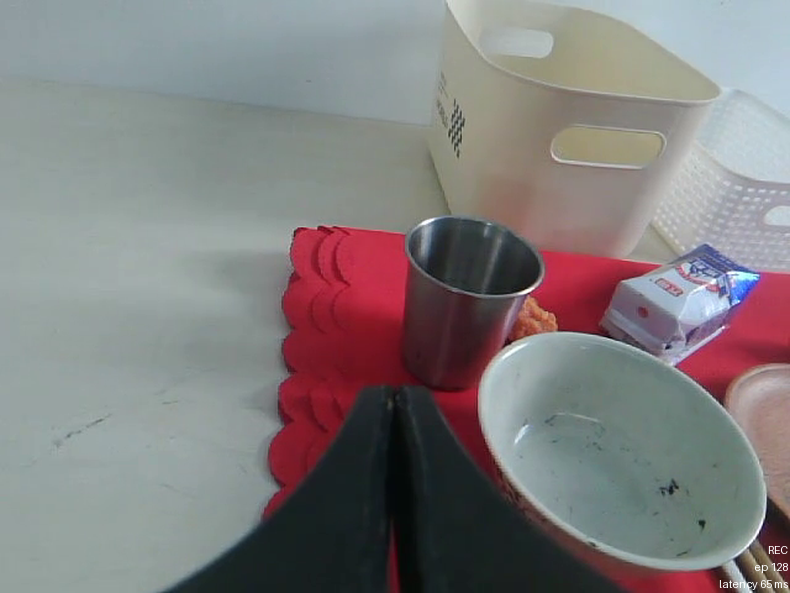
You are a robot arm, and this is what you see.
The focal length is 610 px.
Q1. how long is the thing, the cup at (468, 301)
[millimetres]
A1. ~95 millimetres

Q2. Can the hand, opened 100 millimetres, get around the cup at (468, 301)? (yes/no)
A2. Yes

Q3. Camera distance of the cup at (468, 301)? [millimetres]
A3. ~296 millimetres

